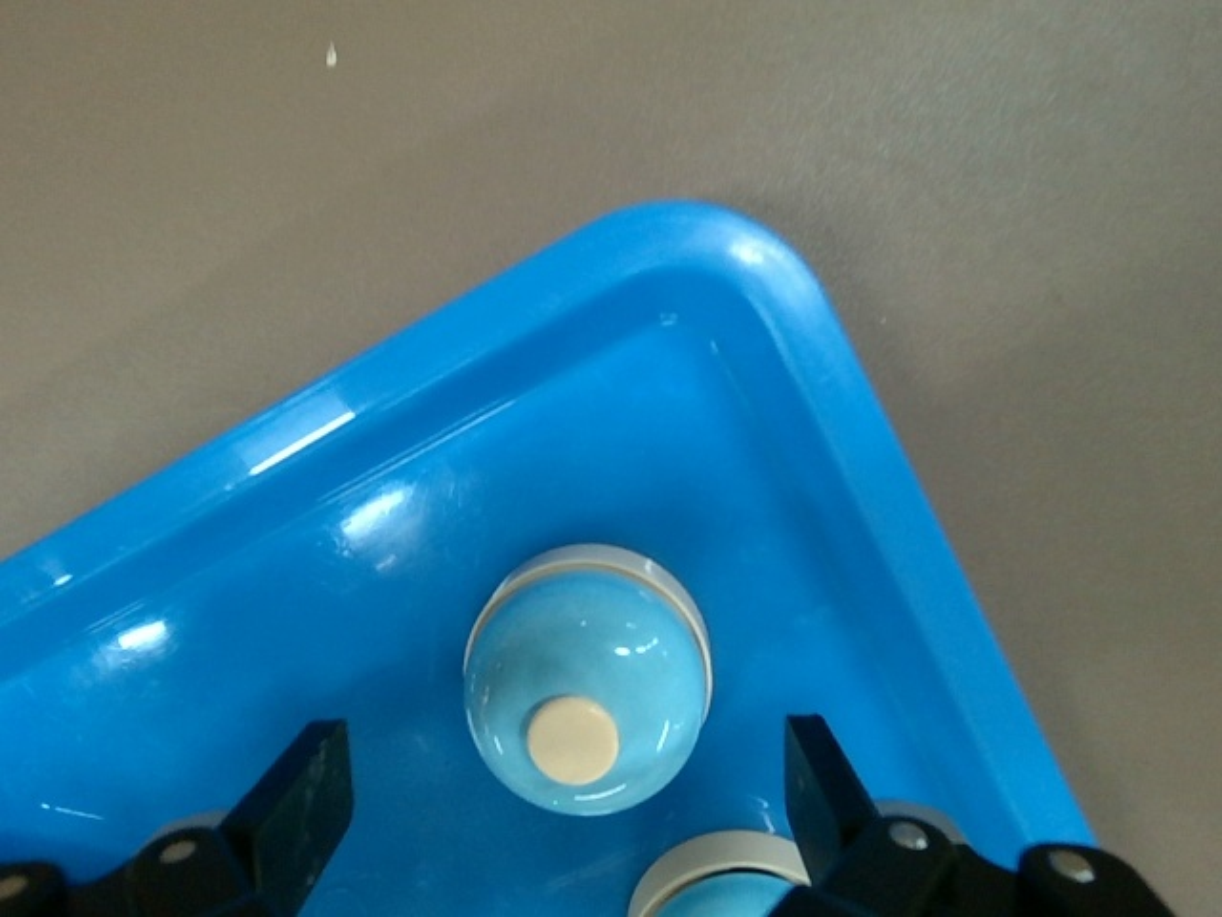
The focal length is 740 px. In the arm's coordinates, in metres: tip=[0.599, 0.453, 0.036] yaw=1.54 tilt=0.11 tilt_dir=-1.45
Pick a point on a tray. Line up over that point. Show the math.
Tray: at (652, 390)
Spot straight below the gripper: (566, 730)
Offset right in the image ~ 0.018 m
Offset up in the image ~ 0.074 m
Image right, in the arm's axes = (cos(yaw), sin(yaw)) = (cos(1.54), sin(1.54)) = (0.031, 1.000)
Image up, in the arm's axes = (-sin(yaw), cos(yaw)) = (-1.000, 0.031)
Move = offset right * image right + offset up * image up = 0.018 * (0.031, 1.000) + 0.074 * (-1.000, 0.031) = (-0.073, 0.020) m
Target = tip + move = (0.599, 0.453) + (-0.073, 0.020) = (0.526, 0.473) m
Distance to move = sqrt((-0.073)**2 + 0.020**2) = 0.076 m
Lined up already (within 0.02 m)? 0.076 >= 0.02, so no
